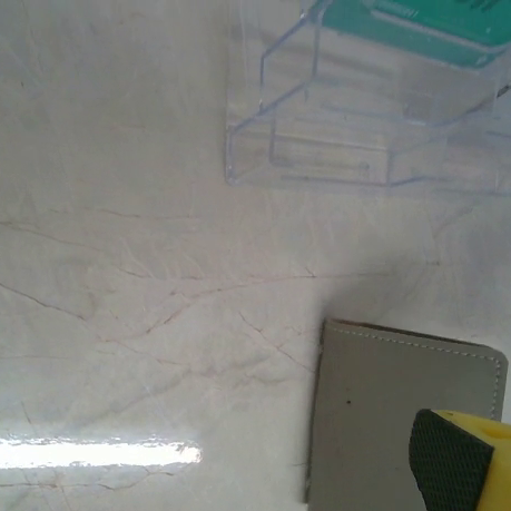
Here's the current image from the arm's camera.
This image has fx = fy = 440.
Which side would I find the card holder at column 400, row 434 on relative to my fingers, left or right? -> right
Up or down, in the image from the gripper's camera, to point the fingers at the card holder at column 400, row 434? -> down
